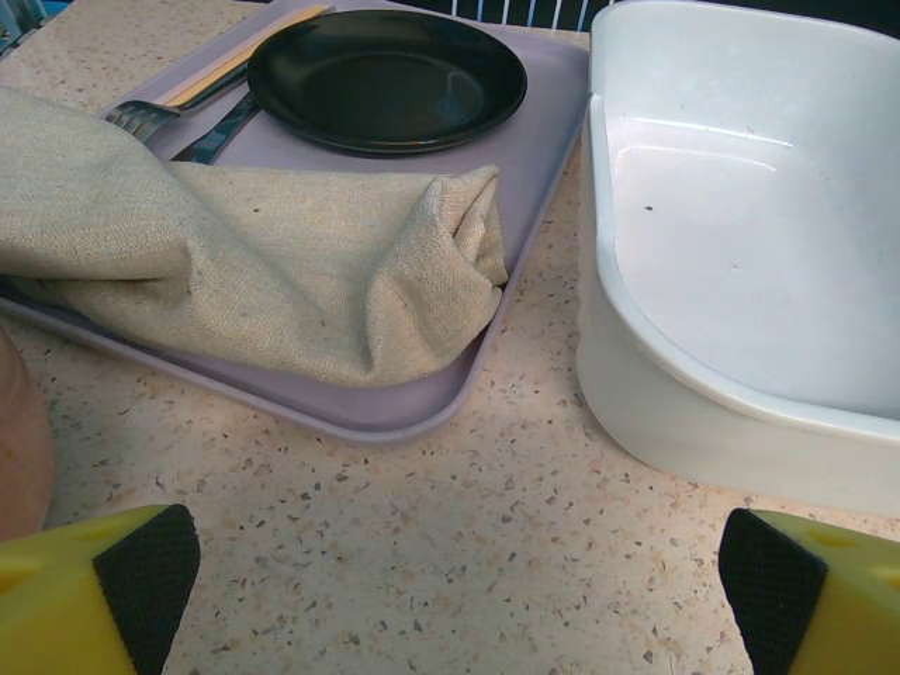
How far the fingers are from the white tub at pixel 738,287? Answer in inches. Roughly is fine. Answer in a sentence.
The straight-line distance between the gripper tips and the white tub at pixel 738,287 is 8 inches.
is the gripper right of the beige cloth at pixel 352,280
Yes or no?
yes
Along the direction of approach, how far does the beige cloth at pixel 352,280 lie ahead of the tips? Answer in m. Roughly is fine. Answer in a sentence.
Projected onto the approach axis, the distance from the fingertips to the beige cloth at pixel 352,280 comes to 0.11 meters.
